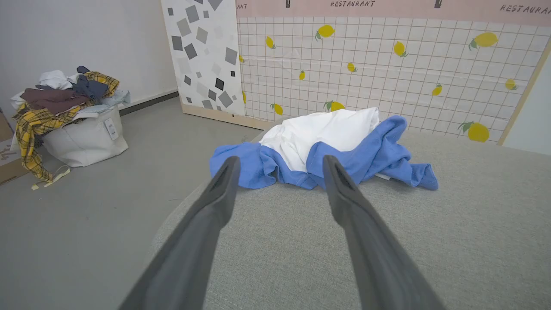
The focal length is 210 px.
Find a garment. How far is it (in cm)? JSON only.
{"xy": [58, 100], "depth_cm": 84.3}
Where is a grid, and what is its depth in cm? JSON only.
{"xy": [391, 85], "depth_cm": 91.5}
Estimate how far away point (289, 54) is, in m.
1.038
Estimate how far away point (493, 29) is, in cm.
68.9
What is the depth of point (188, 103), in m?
1.503
